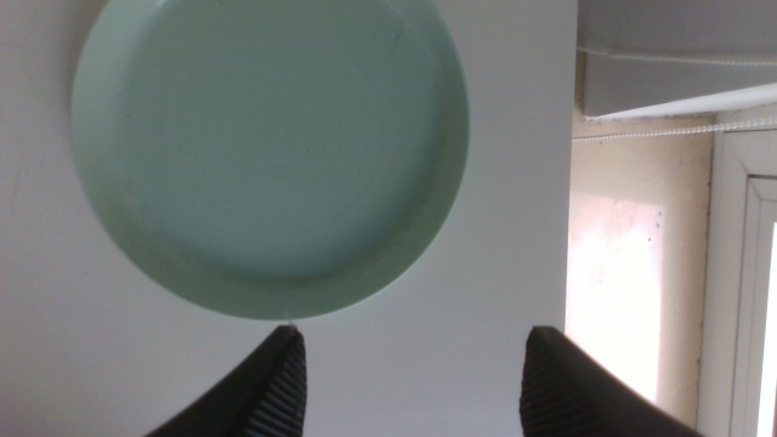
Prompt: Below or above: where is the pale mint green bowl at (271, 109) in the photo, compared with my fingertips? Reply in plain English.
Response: The pale mint green bowl at (271, 109) appears above the fingertips in the photo.

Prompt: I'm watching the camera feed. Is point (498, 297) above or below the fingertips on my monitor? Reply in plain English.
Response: In the photo, point (498, 297) is above the fingertips.

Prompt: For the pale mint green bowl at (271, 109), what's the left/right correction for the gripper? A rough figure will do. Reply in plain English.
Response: Centering the tool tip on the pale mint green bowl at (271, 109) calls for a sideways translation of 6 cm to the left.

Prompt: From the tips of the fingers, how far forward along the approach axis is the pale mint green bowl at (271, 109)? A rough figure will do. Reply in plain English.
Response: The forward offset of the pale mint green bowl at (271, 109) from the gripper's fingertips along the tool axis is 17 cm.

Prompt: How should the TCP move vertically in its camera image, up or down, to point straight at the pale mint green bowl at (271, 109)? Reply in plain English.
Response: To aim directly at the pale mint green bowl at (271, 109), the end effector must shift, in its own camera frame, up.

